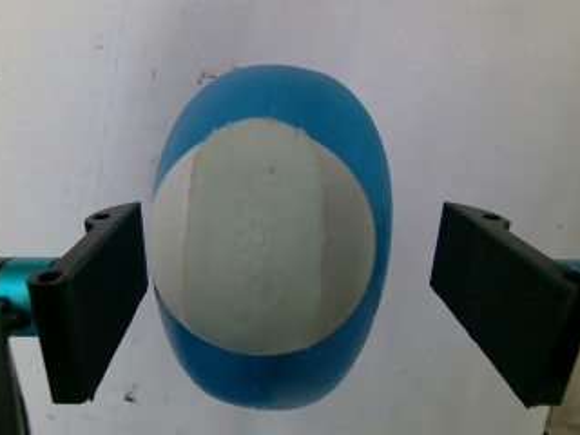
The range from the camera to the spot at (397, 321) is 0.25 meters.
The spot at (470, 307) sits 0.10 meters from the camera.
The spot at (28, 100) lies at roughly 0.24 meters from the camera.
